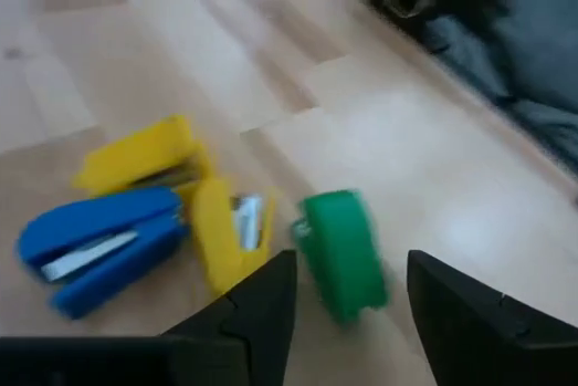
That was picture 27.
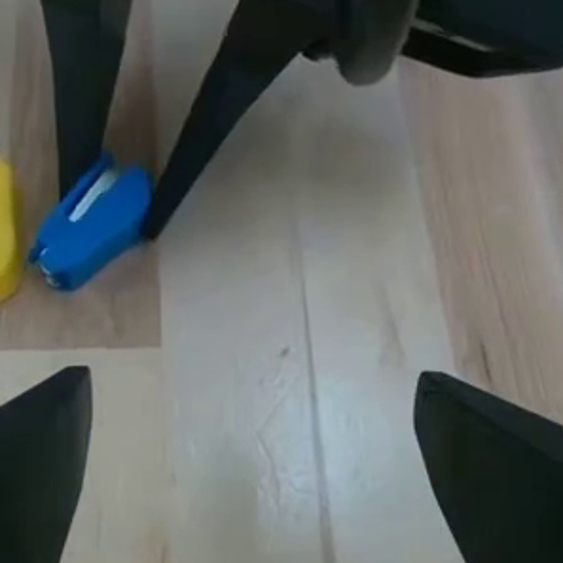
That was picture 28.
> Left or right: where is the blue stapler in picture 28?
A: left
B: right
A
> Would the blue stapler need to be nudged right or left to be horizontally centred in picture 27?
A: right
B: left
A
